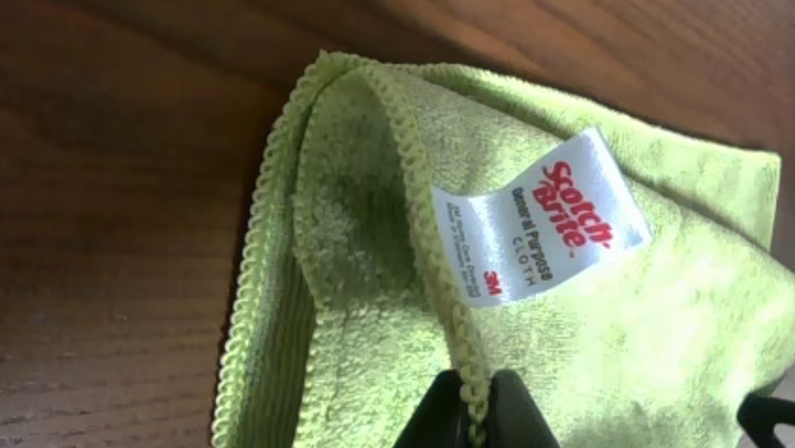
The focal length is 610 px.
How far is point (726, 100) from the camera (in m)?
0.291
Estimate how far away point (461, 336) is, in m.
0.089
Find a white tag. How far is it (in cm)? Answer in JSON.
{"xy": [529, 232], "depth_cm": 13.8}
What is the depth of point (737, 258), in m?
0.267
